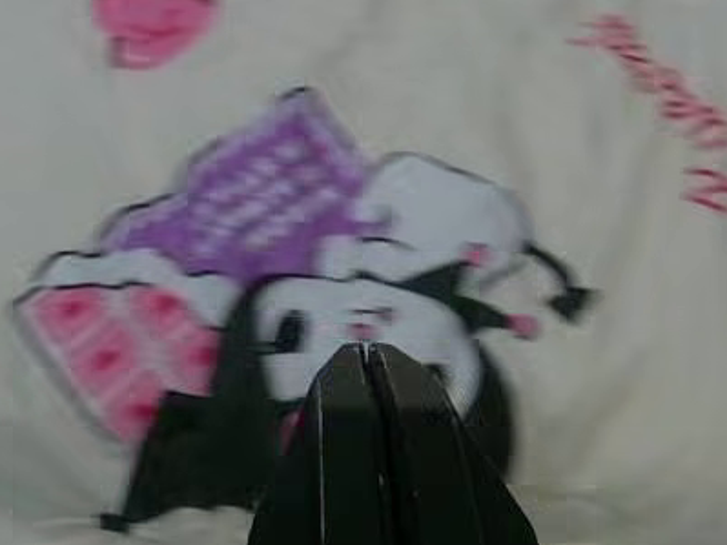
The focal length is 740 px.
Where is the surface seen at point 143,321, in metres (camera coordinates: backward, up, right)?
(-0.331, -0.022, -0.099)

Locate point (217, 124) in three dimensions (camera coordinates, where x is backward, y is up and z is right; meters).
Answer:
(-0.377, 0.075, -0.074)

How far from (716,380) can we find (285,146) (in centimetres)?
22.0

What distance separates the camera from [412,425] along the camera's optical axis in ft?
0.277

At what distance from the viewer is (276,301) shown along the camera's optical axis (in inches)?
13.13

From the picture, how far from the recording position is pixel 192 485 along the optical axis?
1.074 ft

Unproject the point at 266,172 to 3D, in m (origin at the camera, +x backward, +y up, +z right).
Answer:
(-0.361, 0.049, -0.047)

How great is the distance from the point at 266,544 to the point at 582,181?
31.5cm

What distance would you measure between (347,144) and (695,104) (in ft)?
0.568

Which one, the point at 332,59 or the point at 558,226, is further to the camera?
the point at 332,59

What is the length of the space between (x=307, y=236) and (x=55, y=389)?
135 millimetres

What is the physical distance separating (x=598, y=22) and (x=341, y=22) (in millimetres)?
138

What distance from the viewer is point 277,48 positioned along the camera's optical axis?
0.404 meters

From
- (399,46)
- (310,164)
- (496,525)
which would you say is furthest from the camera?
(399,46)

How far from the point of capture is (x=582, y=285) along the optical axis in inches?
13.28

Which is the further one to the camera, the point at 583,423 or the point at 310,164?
the point at 310,164

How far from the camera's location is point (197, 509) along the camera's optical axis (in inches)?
13.02

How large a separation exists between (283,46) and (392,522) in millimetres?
364

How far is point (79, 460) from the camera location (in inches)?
13.04

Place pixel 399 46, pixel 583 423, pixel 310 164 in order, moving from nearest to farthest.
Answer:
1. pixel 583 423
2. pixel 310 164
3. pixel 399 46

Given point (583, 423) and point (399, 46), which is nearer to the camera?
point (583, 423)

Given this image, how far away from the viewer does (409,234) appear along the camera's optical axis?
0.346 meters

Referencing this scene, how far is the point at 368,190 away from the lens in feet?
1.174
